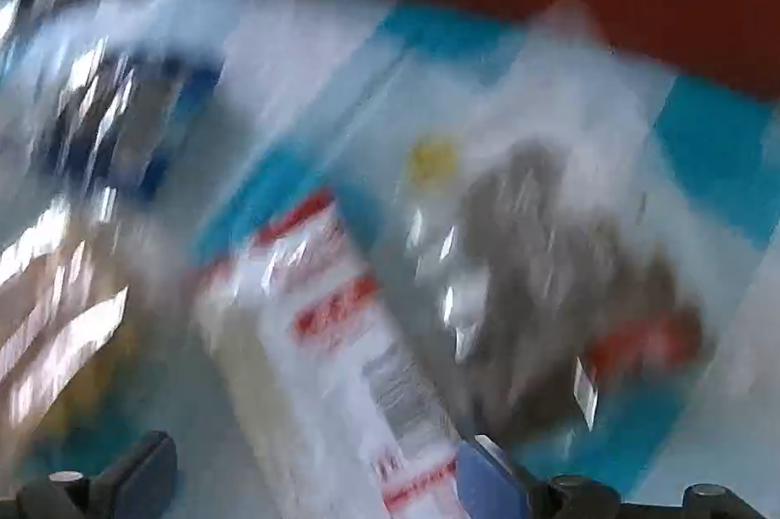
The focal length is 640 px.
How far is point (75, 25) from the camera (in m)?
0.277
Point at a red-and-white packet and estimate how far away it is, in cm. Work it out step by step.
Pixel: (352, 435)
Edge pixels: (257, 458), (427, 380)
Apparent size = √((427 - 257)² + (458 - 380)²) = 187 px
Physical size ≈ 5.4 cm
Distance from the camera = focal length · physical size / apparent size = 640 · 5.4 / 187 = 18.5 cm
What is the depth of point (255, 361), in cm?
18.8
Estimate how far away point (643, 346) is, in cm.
15.8
